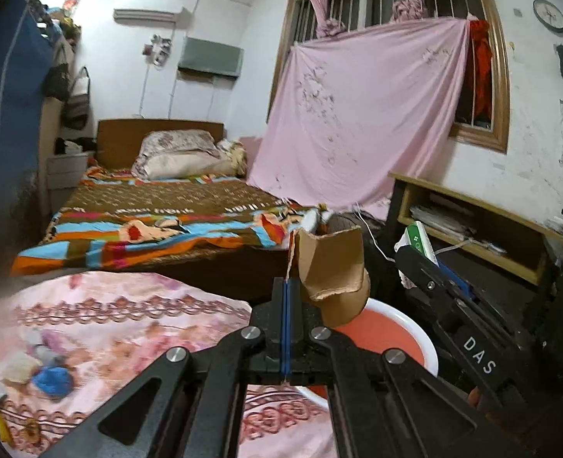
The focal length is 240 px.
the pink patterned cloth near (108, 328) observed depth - 20.6 centimetres.
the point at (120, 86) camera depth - 167.1 centimetres.
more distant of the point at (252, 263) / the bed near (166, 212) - The bed near (166, 212).
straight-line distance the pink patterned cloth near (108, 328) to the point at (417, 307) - 112.8 centimetres.
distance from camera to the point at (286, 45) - 158.2 centimetres.
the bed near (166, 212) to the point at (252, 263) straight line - 52.8 centimetres.
